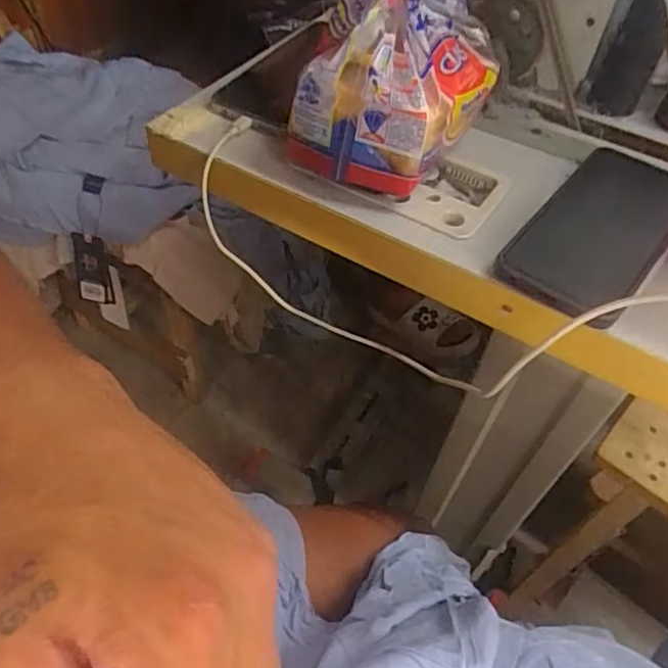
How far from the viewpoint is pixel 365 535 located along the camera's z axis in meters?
0.50

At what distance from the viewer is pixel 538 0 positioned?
48.9 cm

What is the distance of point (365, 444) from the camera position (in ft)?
3.64

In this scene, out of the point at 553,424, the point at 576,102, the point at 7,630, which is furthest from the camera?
the point at 553,424

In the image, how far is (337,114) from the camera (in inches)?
15.76

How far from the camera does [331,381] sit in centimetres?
119.1

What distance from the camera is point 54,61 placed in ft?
2.98

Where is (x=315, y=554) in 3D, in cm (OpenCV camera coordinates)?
(-1.6, 17.9, 48.2)

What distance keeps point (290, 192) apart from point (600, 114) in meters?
0.28

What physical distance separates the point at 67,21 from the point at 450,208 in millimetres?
942

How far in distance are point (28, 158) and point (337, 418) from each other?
655 mm

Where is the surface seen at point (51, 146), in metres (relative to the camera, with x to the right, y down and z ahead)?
(-0.380, -0.250, 0.804)

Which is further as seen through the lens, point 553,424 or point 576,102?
point 553,424

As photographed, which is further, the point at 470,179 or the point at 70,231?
the point at 70,231

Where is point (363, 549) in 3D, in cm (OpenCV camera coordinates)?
(2.3, 17.6, 48.7)

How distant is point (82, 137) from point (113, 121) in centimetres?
5.4

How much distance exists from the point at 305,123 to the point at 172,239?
0.43 m

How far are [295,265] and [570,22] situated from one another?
0.56 metres

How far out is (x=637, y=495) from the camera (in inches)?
25.46

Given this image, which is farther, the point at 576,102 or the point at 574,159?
the point at 576,102

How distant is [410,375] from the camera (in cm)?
115.8

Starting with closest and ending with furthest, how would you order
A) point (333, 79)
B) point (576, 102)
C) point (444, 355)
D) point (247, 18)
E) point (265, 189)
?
1. point (333, 79)
2. point (265, 189)
3. point (576, 102)
4. point (247, 18)
5. point (444, 355)

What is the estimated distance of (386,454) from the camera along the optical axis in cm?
110.4
